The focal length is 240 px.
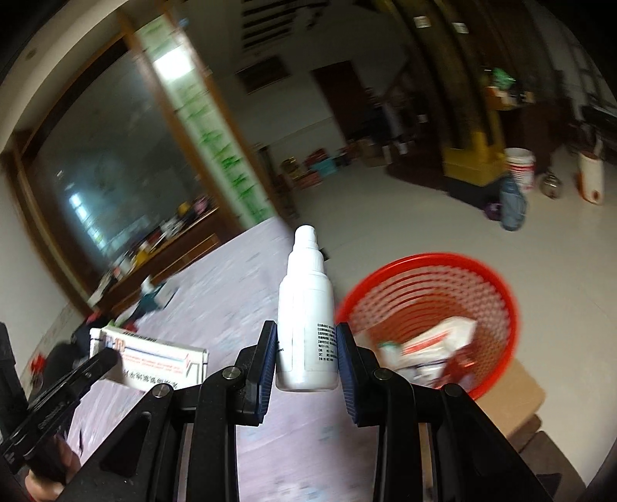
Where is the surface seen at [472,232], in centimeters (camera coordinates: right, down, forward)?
(118.9, -23.9, 135.8)

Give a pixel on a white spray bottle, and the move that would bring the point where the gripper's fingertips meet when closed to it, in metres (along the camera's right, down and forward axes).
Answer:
[306, 309], offset (0.000, -0.016, -0.018)

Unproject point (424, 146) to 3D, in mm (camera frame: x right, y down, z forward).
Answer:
(1450, -1448, 2323)

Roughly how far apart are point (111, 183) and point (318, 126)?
4.061 meters

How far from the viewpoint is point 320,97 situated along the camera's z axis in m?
3.823

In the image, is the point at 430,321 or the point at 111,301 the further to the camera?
the point at 111,301

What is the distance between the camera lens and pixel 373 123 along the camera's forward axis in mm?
2608

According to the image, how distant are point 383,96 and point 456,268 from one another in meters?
3.025

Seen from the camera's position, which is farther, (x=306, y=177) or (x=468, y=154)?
(x=306, y=177)

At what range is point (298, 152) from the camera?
13.948 feet

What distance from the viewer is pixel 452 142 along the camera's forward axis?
55.50 inches

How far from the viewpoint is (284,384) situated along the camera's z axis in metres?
0.095

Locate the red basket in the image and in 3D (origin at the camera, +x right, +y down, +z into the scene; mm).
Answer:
[435,293], at (182, 37, 290)

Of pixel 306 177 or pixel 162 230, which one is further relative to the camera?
pixel 306 177

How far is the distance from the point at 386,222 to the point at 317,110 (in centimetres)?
335.6

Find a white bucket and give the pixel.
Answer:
(520, 168)

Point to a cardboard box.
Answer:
(513,397)

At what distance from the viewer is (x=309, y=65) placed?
3.420 meters

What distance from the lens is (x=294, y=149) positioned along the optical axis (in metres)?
4.212

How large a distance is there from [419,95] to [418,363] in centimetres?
342.6

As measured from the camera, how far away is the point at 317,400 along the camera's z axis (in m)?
0.221

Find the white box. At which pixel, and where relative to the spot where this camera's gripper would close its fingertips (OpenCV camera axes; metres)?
(154, 357), offset (-0.136, 0.045, 0.042)
